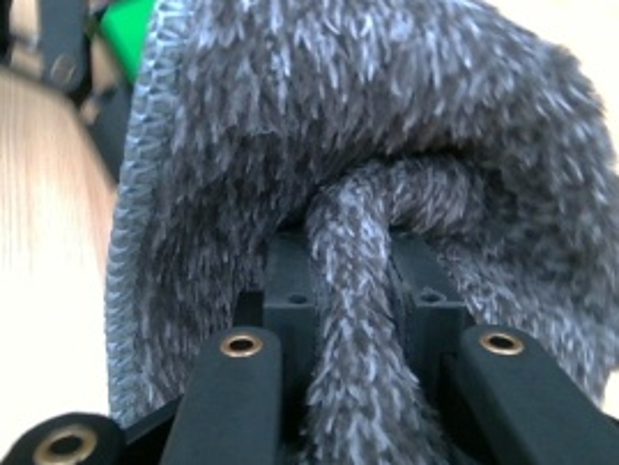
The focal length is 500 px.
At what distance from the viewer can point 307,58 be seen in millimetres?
78

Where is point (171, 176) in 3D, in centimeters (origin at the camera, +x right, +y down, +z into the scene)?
(-2.2, -0.9, 8.0)

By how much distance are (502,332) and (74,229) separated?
0.183 metres

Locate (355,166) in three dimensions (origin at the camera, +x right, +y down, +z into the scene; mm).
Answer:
(8, -12, 93)

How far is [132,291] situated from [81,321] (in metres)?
0.108

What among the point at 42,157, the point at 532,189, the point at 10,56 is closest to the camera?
the point at 532,189

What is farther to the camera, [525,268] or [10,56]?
[10,56]

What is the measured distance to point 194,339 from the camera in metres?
0.094

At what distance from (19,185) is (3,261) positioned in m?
0.041

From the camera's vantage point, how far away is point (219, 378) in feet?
0.210

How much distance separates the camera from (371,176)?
0.093 meters

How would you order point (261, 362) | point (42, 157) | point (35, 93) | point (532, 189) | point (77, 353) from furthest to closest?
point (35, 93), point (42, 157), point (77, 353), point (532, 189), point (261, 362)

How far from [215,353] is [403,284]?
3.2cm

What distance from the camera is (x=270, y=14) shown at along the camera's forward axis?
77 mm

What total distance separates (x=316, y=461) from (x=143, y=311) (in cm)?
4.1

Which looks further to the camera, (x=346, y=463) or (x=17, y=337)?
(x=17, y=337)

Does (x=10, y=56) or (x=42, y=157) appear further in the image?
(x=42, y=157)

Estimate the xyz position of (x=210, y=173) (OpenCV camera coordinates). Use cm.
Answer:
(-1.6, -1.0, 8.1)

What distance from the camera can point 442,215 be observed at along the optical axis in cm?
9.6

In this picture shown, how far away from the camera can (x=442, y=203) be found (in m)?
0.095

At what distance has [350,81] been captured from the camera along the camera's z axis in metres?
0.081

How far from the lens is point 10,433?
15.6 cm

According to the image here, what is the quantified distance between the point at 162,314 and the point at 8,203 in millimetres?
159
